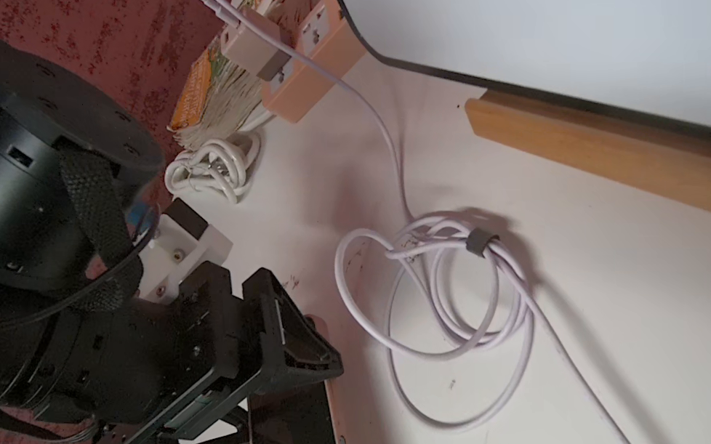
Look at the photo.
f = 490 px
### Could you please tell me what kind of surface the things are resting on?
A white tabletop.

### Could you estimate how far the tan power strip at <307, 78> is from the camera?
about 46.0 cm

### Which one is deeper in the image, the white charger block at <256, 46> or the loose coil at <455, 299>?
the white charger block

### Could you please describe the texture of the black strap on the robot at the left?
The black strap has a woven, mesh-like texture.

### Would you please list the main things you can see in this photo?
There is a coiled pale cable, a bundled white cord, a peach-coloured power strip with a plug in it, a wooden strip, and black robot parts.

